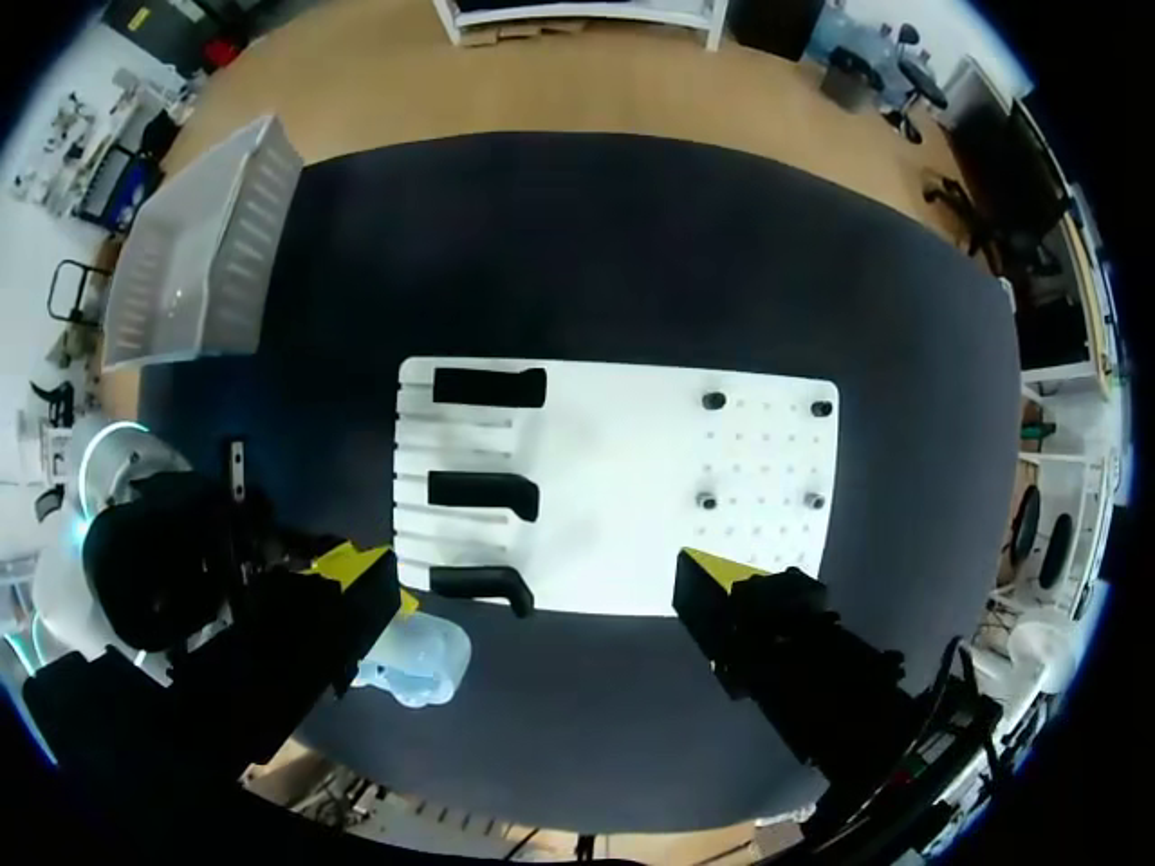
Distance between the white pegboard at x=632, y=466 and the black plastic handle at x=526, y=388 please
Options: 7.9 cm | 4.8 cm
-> 7.9 cm
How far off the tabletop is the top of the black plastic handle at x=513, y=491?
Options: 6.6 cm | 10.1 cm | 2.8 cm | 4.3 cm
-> 4.3 cm
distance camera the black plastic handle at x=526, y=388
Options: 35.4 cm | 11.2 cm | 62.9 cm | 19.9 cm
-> 19.9 cm
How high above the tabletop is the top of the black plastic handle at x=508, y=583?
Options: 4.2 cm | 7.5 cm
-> 4.2 cm
